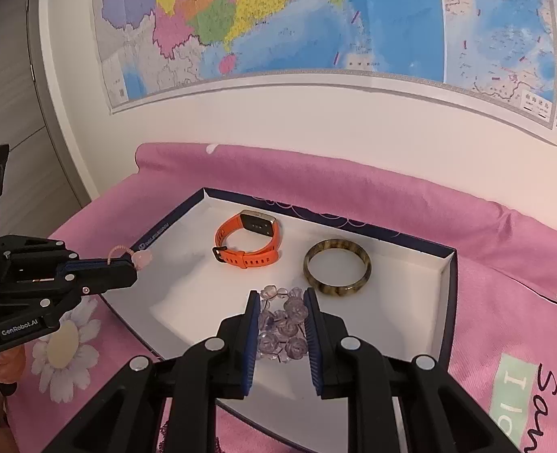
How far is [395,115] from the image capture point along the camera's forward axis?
229 mm

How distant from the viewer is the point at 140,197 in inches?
15.46

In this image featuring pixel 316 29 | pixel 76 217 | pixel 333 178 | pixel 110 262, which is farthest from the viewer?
pixel 76 217

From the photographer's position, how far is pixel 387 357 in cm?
7.1

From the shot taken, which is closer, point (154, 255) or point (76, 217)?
point (154, 255)

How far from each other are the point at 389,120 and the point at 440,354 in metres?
0.23

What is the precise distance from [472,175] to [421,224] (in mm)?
87

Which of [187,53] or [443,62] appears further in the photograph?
[187,53]

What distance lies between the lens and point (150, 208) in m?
0.36

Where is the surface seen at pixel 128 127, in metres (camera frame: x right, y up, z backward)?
(-0.408, 0.273, -0.549)

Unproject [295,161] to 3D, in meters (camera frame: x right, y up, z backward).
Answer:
(0.022, 0.087, -0.320)

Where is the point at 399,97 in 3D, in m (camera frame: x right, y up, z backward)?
(0.127, 0.138, -0.214)

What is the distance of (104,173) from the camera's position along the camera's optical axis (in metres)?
0.89

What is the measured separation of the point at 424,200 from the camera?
24.2 cm

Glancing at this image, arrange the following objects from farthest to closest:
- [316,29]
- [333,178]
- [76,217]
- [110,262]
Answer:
1. [76,217]
2. [333,178]
3. [316,29]
4. [110,262]

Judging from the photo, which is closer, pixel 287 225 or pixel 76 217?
pixel 287 225

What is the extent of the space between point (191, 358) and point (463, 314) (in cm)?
21.1

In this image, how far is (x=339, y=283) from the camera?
0.681 feet

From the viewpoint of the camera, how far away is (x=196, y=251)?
260 millimetres

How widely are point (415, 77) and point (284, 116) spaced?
6.96 inches

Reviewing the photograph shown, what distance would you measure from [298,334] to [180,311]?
0.441 feet

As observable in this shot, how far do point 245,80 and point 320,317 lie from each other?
0.32m

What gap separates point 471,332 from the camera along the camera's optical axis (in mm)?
146
